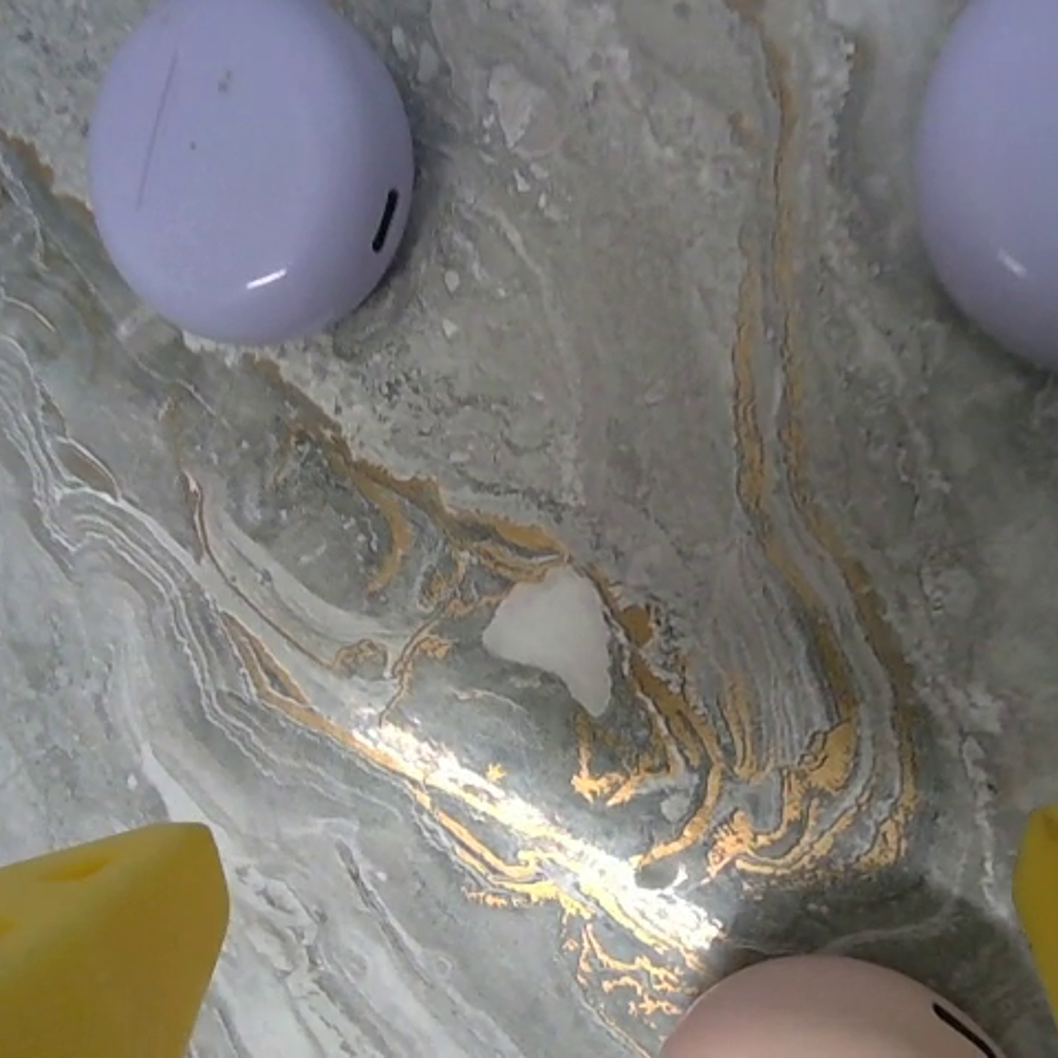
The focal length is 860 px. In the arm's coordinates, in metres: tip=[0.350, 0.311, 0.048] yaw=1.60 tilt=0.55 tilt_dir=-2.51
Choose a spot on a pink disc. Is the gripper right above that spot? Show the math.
Pink disc: at (827, 1019)
Going straight down, the gripper lands at: (684, 780)
Gap right in the image ≈ 0.020 m
Gap up in the image ≈ -0.022 m
Image right, in the arm's axes = (cos(yaw), sin(yaw)) = (cos(1.60), sin(1.60)) = (-0.029, 1.000)
Image up, in the arm's axes = (-sin(yaw), cos(yaw)) = (-1.000, -0.029)
Move = gap right × image right + gap up × image up = 0.020 × (-0.029, 1.000) + (-0.022) × (-1.000, -0.029) = (0.021, 0.021) m
Target = tip + move = (0.350, 0.311) + (0.021, 0.021) = (0.371, 0.332) m
Length of the move = √(0.021² + 0.021²) = 0.030 m
Lined up (within 0.02 m)? 0.030 ≥ 0.02, so no
